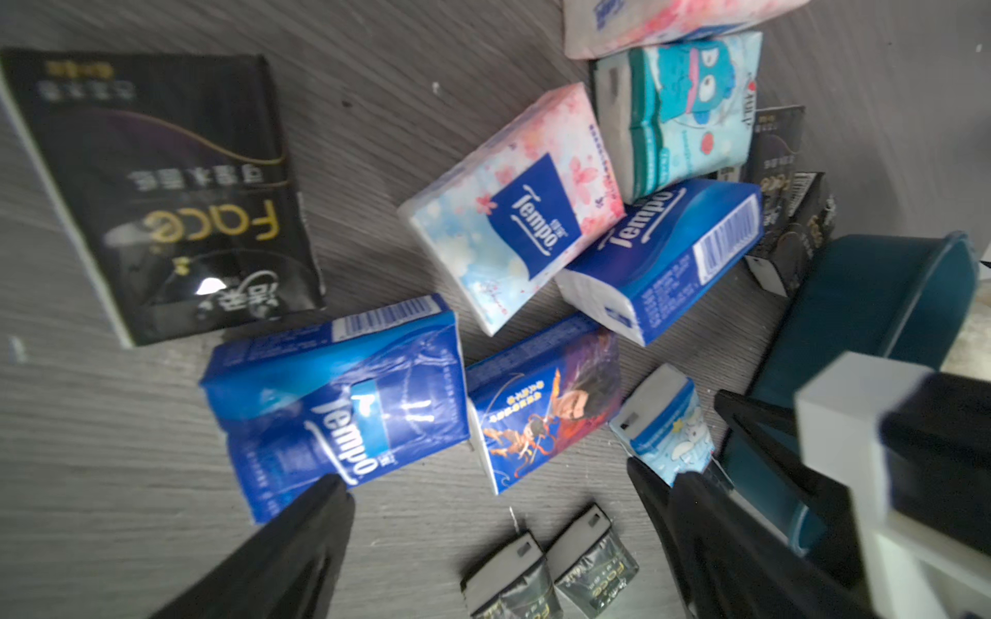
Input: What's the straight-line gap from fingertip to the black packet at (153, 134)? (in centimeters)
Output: 11.7 centimeters.
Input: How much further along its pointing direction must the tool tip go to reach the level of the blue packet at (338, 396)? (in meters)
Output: 0.021 meters.
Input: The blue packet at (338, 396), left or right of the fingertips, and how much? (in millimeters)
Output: Left: 51 millimeters.
